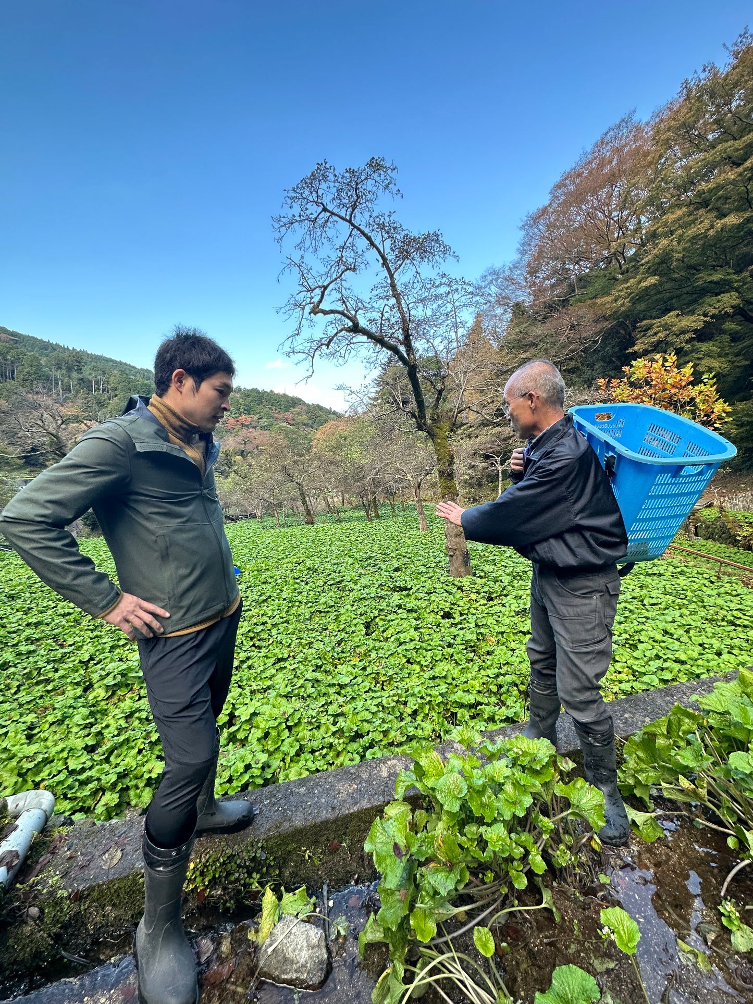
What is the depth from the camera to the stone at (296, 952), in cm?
118.9
